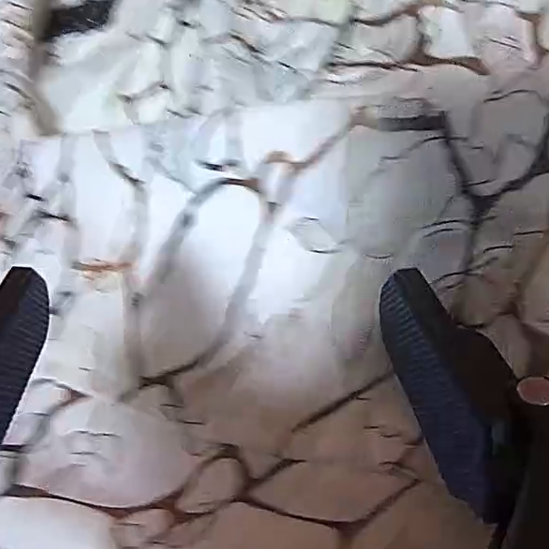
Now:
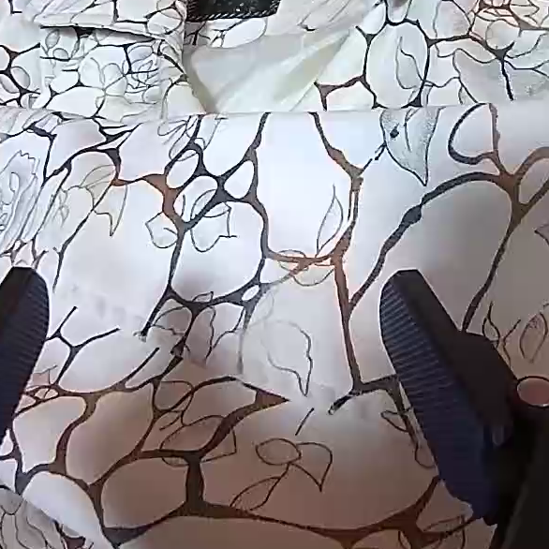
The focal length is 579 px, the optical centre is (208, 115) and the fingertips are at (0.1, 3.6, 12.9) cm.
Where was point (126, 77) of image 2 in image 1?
out of view
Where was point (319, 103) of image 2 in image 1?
[122, 116]
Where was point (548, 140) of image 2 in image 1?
[280, 144]
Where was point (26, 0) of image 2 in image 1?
out of view
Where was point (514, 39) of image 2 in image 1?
[265, 34]
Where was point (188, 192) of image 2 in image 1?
[17, 215]
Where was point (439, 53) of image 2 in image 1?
[210, 55]
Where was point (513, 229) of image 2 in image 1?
[269, 227]
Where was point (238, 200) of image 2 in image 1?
[53, 218]
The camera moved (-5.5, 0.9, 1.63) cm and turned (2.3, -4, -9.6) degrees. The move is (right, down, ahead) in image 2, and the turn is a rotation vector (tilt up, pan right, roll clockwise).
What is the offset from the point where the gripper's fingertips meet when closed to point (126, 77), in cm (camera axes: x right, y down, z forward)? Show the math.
Match in image 1: out of view, so can't triangulate
Depth by eye ≈ 27.7 cm
Right of the camera = (x - centre x) * depth / focal length = (126 - 208) * 27.7 / 579 = -3.9 cm
Down from the camera = (y - centre y) * depth / focal length = (77 - 115) * 27.7 / 579 = -1.8 cm
From the fingertips = (right, down, depth) - fingertips = (-3.9, -1.8, 27.7) - (0.1, 3.6, 12.9) = (-4.0, -5.4, 14.8) cm
If I closed now, would that point be between the fingertips? no
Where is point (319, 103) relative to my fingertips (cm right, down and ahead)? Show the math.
Match in image 1: (122, 116)
Lens distortion: small
Without the rotation = (122, 116) rotated by (-2.3, 4, 9.6) degrees = (162, 128)
Disparity in x = 162 - 319 = -157 px
Pixels from centre = 162 - 208 = -46 px
Depth = (focal length * move right - pixels from centre * move ahead) / disparity = (579 * (-5.5) - (-46) * 1.63) / (-157) = (-3184.5 - (-74.98)) / (-157) = -3109.52 / (-157) = 19.8 cm
Right of the camera = (x - centre x) * depth / focal length = (319 - 208) * 19.8 / 579 = 3.8 cm
Down from the camera = (y - centre y) * depth / focal length = (103 - 115) * 19.8 / 579 = -0.4 cm
From the fingertips = (right, down, depth) - fingertips = (3.8, -0.4, 19.8) - (0.1, 3.6, 12.9) = (3.7, -4.0, 6.9) cm
If I closed now, would that point be between the fingertips? no
